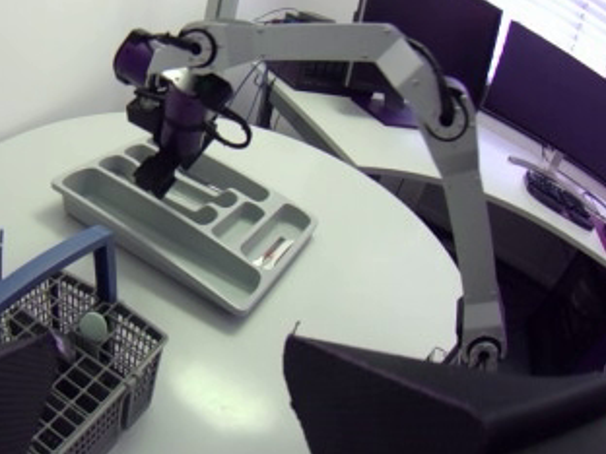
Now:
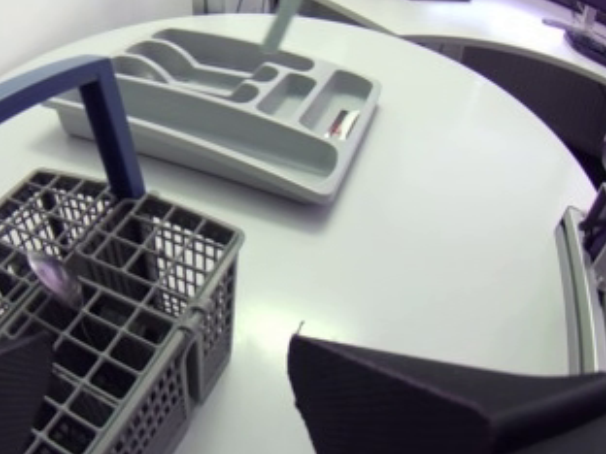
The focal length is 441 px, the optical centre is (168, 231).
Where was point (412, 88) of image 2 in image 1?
[351, 222]
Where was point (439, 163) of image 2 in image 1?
[344, 295]
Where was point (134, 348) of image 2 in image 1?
[99, 390]
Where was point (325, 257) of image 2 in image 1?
[231, 353]
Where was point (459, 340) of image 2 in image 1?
hidden
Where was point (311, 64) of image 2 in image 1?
[266, 195]
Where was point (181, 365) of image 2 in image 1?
[120, 404]
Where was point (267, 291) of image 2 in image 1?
[183, 374]
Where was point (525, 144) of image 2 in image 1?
[430, 286]
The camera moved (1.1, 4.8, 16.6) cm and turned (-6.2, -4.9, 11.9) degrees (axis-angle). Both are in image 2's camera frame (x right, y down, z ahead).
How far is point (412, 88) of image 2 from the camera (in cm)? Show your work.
Same point in image 1: (351, 222)
Lens distortion: too large to triangulate
Estimated depth ≈ 58.4 cm
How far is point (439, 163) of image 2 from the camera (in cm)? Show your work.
Same point in image 1: (344, 295)
Lens distortion: too large to triangulate
Estimated depth ≈ 44.1 cm
